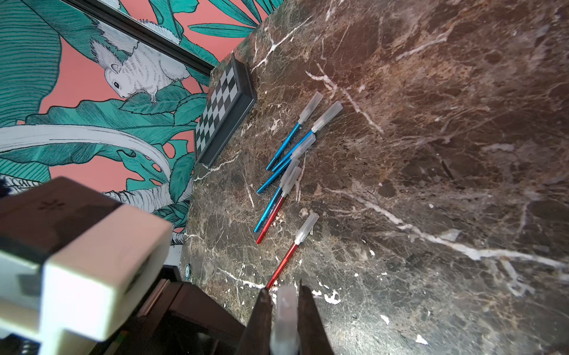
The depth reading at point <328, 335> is 223 mm.
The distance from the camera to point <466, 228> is 152 mm.
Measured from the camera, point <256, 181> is 376 mm away.
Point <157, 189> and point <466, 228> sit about 725 mm from each other.
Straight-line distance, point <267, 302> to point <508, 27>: 246 mm.
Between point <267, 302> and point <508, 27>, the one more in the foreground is point <267, 302>.
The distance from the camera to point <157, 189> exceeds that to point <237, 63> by 186 mm.
